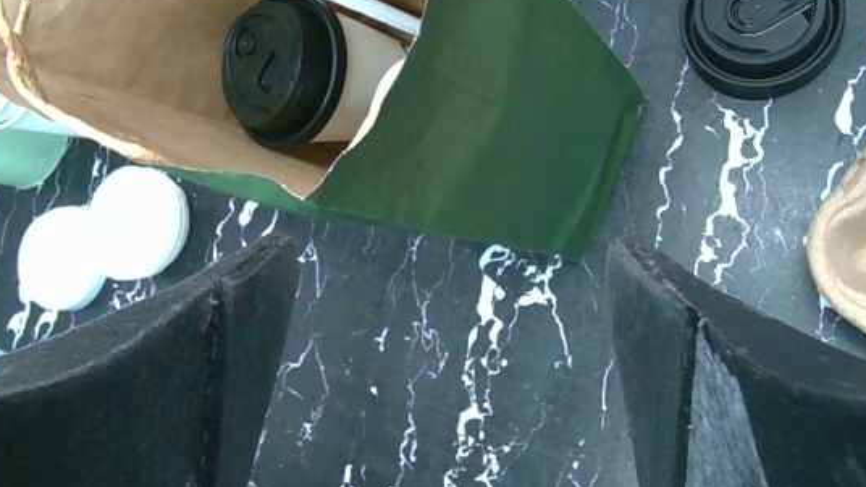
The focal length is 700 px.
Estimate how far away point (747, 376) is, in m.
0.07
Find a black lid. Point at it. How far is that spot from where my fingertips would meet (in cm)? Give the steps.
Where the fingertips would meet: pixel (445, 248), depth ≈ 14.9 cm
Black lid: pixel (765, 0), depth ≈ 39.2 cm
Forward = object depth − fingertip depth = 39.2 − 14.9 = 24.3 cm
Right of the fingertips ≈ 16.6 cm
Down from the fingertips ≈ -11.0 cm
Total distance = √(forward² + right² + down²) = √(24.3² + 16.6² + (-11.0)²) = 31.4 cm
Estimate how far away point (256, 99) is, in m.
0.38
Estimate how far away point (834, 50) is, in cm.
38.8
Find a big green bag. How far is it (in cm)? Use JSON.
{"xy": [483, 162], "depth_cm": 28.1}
